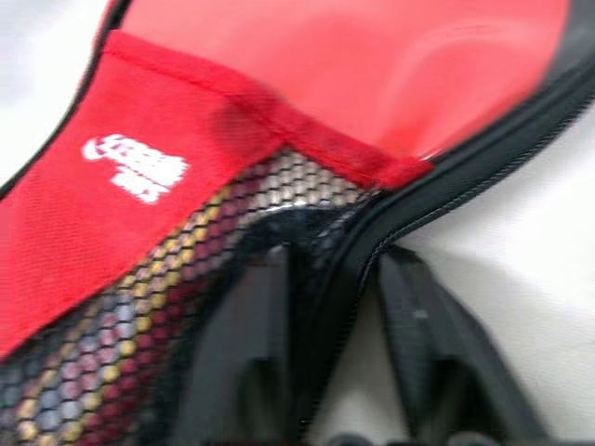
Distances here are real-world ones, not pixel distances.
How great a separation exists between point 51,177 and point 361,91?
0.090m

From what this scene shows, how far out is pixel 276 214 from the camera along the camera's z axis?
0.307ft

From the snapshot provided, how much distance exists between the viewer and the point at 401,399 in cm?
7.3

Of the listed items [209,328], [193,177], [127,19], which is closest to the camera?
[209,328]

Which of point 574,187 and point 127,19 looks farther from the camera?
point 127,19

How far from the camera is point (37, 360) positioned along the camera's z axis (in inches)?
3.20

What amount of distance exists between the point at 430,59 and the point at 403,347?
74 mm

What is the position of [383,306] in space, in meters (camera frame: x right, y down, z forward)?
(0.020, 0.018, 0.079)

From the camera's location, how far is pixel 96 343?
0.082 metres

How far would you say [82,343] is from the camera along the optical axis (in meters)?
0.082

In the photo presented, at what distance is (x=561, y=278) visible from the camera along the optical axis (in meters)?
0.086

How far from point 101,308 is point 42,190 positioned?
0.137 ft

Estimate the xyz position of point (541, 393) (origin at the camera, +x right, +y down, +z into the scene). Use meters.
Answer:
(0.054, 0.037, 0.078)

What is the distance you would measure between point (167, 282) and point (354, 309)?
4.5 centimetres

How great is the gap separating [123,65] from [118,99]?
0.050 ft

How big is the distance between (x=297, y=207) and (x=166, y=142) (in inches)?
1.66

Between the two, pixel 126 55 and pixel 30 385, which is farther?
pixel 126 55

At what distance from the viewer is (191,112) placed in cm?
10.5

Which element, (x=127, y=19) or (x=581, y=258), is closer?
(x=581, y=258)

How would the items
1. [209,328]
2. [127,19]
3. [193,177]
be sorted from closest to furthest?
[209,328], [193,177], [127,19]

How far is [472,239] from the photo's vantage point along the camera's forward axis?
9.4 cm

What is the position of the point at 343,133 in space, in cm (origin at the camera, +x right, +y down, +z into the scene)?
(1.3, -2.4, 9.6)

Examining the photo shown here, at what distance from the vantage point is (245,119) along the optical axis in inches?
4.00
